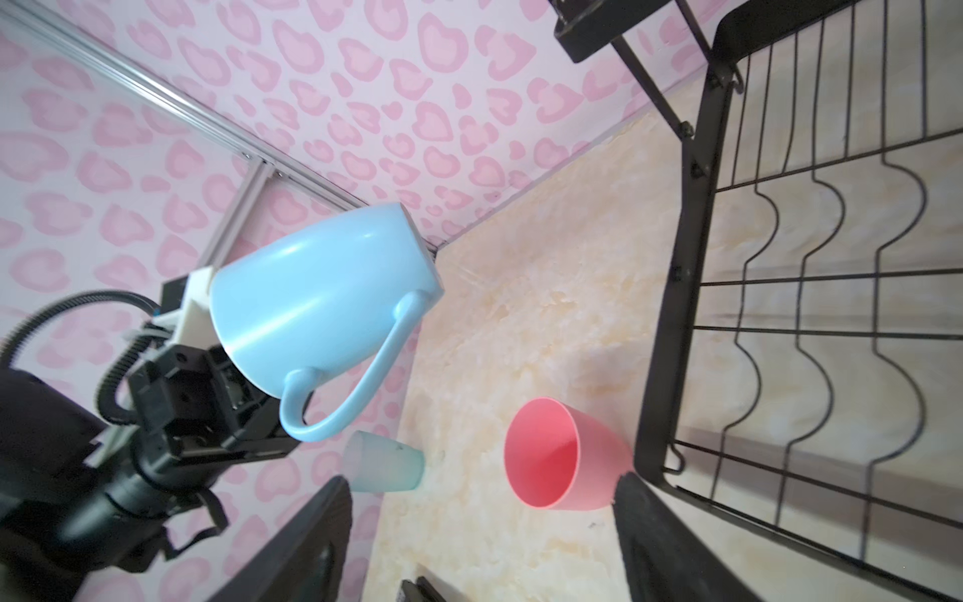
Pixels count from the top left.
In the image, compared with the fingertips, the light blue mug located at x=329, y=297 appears higher.
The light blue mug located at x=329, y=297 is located 115 mm from the end effector's fingertips.
